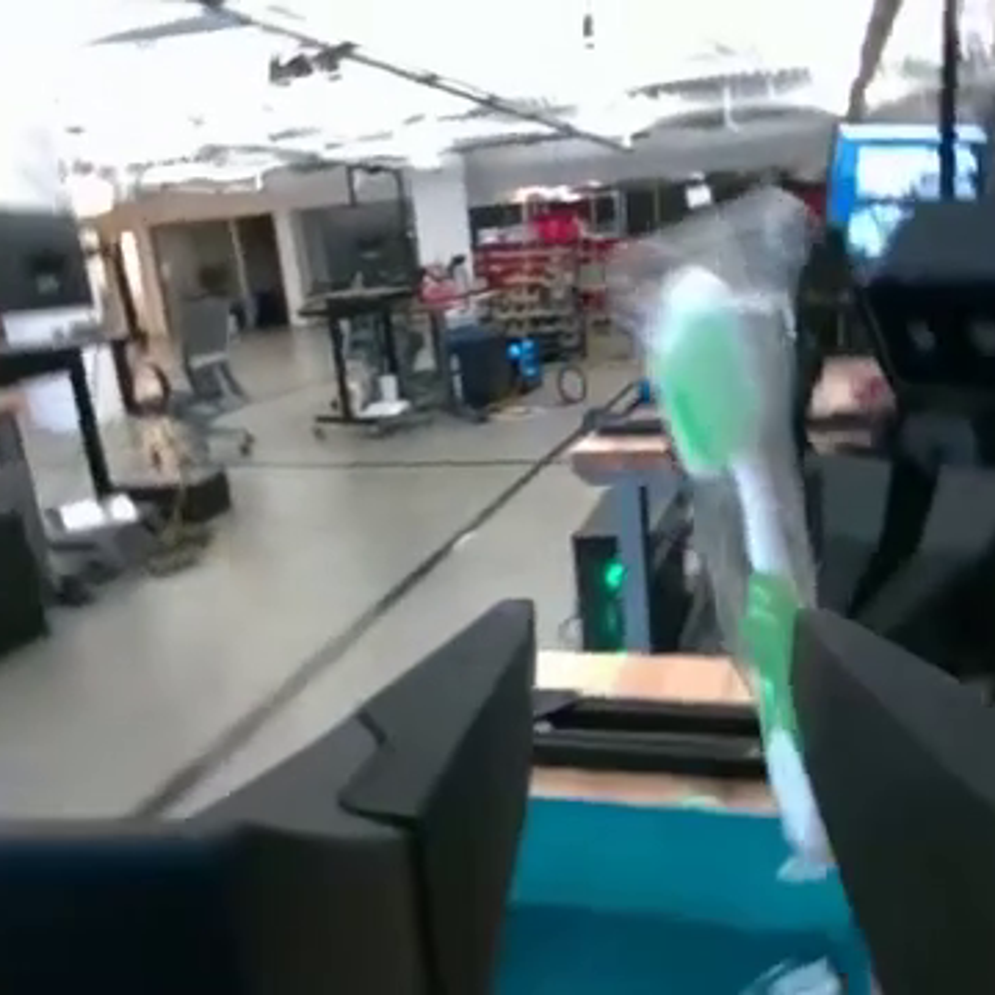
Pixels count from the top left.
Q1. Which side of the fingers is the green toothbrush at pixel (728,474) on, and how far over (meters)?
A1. 0.013m to the right

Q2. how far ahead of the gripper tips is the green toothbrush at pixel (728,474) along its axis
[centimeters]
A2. Around 4.7cm

